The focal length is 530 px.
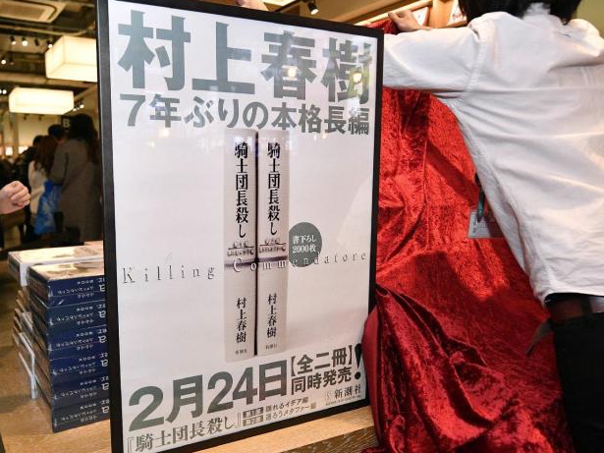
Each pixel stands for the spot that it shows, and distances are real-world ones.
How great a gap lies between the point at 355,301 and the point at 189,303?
0.45 meters

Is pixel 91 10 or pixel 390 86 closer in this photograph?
pixel 390 86

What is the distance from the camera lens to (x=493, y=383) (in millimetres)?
1236

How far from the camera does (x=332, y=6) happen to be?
6243 mm

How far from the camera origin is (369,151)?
4.45 ft

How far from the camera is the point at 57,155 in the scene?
163 inches

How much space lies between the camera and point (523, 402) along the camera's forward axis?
1.22 metres

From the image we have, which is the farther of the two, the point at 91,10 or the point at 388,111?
the point at 91,10

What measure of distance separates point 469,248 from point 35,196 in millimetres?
4897

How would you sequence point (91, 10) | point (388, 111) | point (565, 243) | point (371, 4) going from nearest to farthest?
point (565, 243), point (388, 111), point (371, 4), point (91, 10)

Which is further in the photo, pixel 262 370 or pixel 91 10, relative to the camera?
pixel 91 10

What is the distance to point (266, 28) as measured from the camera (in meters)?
1.16

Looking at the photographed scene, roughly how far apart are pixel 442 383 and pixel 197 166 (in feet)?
2.52

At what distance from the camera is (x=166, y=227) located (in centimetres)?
108

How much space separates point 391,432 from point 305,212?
1.86ft

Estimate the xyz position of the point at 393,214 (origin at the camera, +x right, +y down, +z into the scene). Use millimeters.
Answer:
(300, -39, 1729)

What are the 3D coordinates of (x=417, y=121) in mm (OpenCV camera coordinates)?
(395, -359, 1789)

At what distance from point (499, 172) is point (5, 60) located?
12.2 meters

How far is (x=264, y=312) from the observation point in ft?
4.05

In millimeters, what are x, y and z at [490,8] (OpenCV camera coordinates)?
(403, -466, 1116)

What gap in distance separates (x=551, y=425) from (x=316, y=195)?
754 millimetres

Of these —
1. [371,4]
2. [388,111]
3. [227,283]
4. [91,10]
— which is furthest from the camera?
[91,10]

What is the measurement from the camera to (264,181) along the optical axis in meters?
1.20
